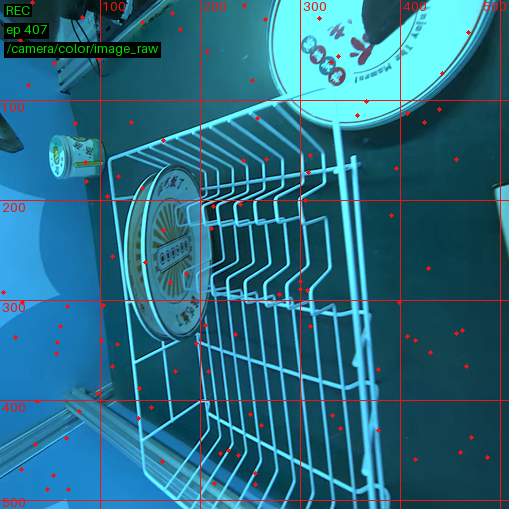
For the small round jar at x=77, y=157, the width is 0.078 m.
